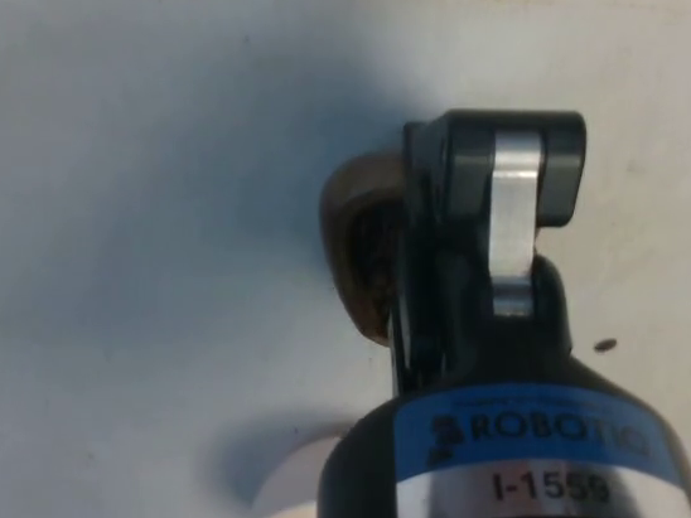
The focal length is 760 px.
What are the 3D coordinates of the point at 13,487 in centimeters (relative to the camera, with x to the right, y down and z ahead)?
(-19.1, 13.2, 44.1)

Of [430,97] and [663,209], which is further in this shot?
[663,209]

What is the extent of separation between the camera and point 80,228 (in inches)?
12.27

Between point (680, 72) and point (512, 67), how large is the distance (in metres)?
0.06

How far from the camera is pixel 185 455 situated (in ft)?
1.39

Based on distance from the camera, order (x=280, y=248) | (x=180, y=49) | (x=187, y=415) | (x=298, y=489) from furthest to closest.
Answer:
(x=187, y=415)
(x=298, y=489)
(x=280, y=248)
(x=180, y=49)

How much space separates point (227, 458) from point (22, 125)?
0.22 meters

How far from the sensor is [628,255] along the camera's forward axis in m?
0.33

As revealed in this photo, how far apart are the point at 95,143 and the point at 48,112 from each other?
0.062 ft

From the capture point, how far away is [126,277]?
1.087 feet

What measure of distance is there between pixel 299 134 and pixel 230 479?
24.0 centimetres

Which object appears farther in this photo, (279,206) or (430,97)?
(279,206)

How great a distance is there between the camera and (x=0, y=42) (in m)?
0.26

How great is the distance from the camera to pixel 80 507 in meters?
0.46

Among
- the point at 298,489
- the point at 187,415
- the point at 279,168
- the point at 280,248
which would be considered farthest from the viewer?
the point at 187,415

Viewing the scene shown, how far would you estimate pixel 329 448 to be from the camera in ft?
1.26

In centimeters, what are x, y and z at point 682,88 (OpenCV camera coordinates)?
(11.9, -6.0, 27.5)

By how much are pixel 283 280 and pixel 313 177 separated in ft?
0.19

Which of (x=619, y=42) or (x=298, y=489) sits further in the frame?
(x=298, y=489)

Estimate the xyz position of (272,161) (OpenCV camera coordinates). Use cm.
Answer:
(-2.8, -3.7, 29.2)

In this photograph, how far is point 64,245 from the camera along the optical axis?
1.043 feet

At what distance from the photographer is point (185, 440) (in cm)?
41.4

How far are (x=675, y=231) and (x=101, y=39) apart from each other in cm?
23.4
